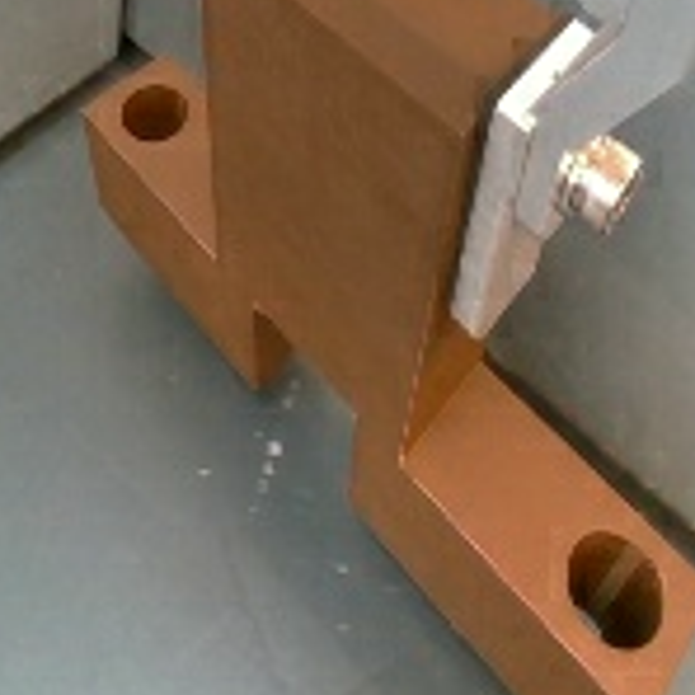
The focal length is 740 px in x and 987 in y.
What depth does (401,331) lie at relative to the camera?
15.0 cm

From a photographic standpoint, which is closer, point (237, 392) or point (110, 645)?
point (110, 645)

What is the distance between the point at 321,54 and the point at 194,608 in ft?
0.361

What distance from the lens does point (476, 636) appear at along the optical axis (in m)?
0.182

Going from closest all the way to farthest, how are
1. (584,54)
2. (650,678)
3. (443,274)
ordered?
1. (584,54)
2. (443,274)
3. (650,678)

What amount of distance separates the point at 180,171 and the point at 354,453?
0.275 feet

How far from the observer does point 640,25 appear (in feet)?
0.322

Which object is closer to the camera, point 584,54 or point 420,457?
point 584,54

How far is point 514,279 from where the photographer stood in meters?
0.140

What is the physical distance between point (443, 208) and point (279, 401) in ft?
0.338

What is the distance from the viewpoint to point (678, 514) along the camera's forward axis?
0.195 m

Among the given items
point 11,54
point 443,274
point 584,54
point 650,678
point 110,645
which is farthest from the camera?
point 11,54

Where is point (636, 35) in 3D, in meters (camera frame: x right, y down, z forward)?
(0.039, -0.032, 0.099)

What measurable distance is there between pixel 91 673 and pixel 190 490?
43 millimetres

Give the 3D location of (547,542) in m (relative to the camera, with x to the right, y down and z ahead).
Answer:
(0.045, 0.033, 0.171)

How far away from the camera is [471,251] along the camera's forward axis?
0.436 ft

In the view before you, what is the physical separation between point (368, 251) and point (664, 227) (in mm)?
94

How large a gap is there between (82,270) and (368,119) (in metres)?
0.142

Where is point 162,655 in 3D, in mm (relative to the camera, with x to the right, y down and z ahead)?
(-45, 56, 180)

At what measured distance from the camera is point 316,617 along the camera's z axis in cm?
18.7

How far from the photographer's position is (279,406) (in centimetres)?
21.6

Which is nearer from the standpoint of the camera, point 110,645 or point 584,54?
point 584,54

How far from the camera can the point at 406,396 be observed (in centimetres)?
15.9
